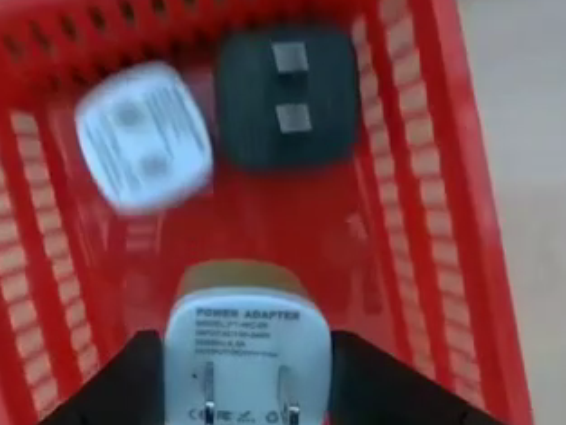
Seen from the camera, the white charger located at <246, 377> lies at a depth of 3.6 inches.
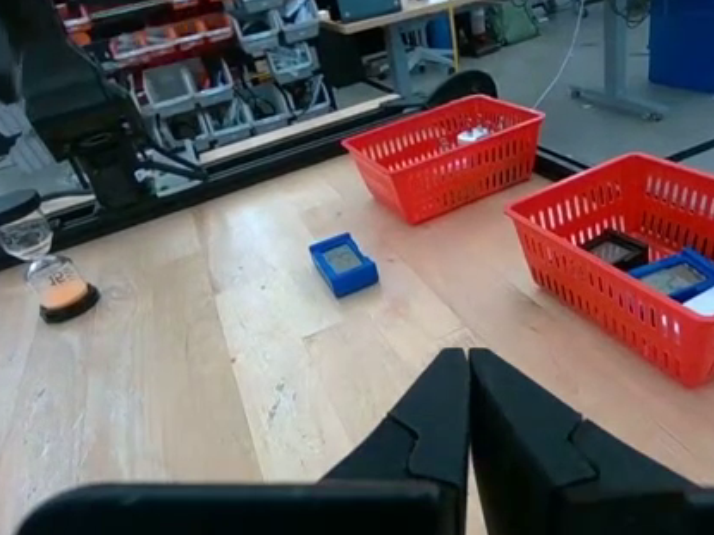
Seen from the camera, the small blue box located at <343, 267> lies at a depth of 16.5 inches.
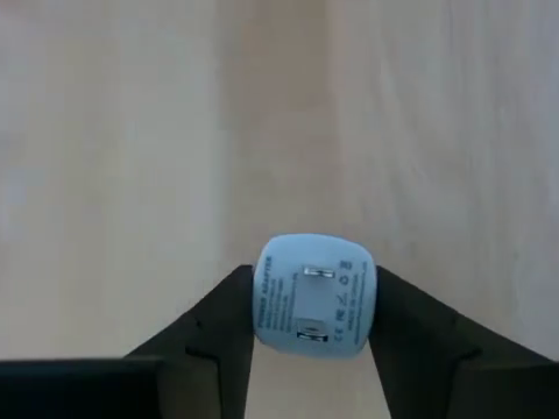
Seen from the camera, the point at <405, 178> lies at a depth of 5.4 inches.
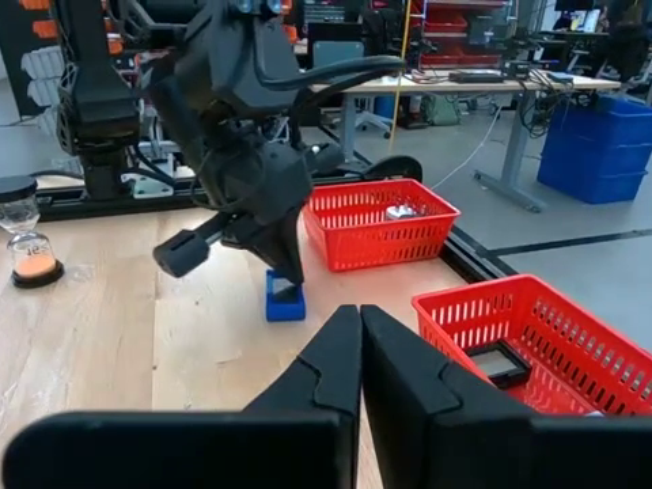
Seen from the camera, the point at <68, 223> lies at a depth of 21.4 inches.
